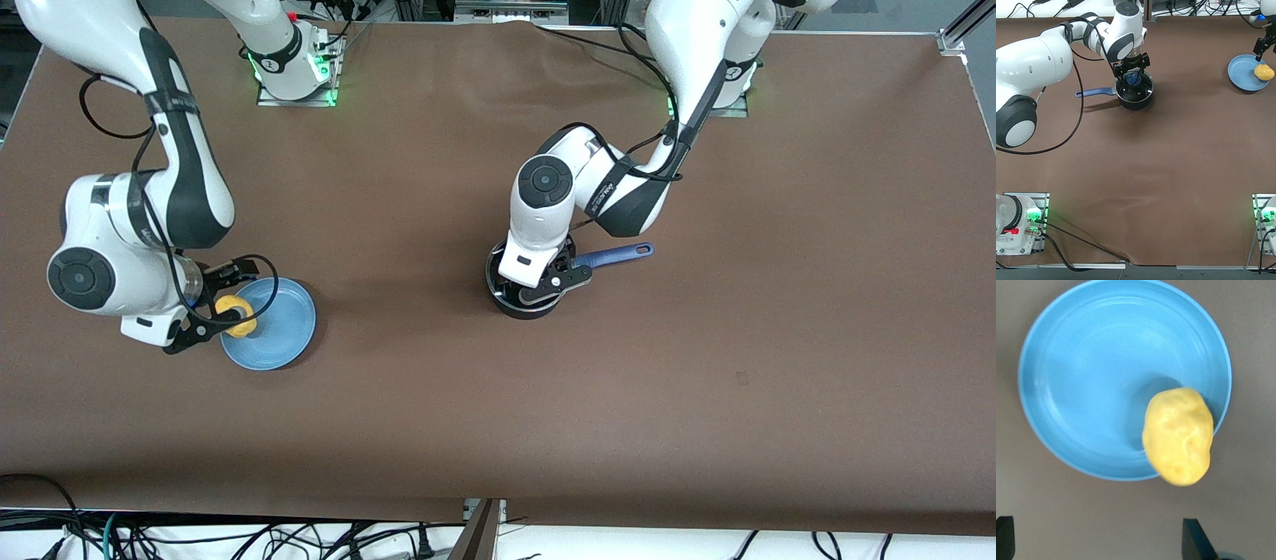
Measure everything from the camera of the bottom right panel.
Q1. From the tips of the fingers, how far forward along the approach axis is the potato at [1179, 434]? Measure in cm.
A1. 8.7

Q2. Tell me whether the jaws would still fall short of the plate at [1103, 374] once pushed 20 cm along their axis. True or false?
A2. false

Q3. Looking through the gripper camera, what's the vertical distance between the gripper's aim line and the potato at [1179, 434]? Measure in cm. Count up as positive.
A3. +3.7

Q4. Right or left: which way to slide the gripper toward the potato at [1179, 434]?
A4. right

Q5. Sighting down the gripper, is the plate at [1103, 374] within 4 cm of that line? True or false?
A5. false

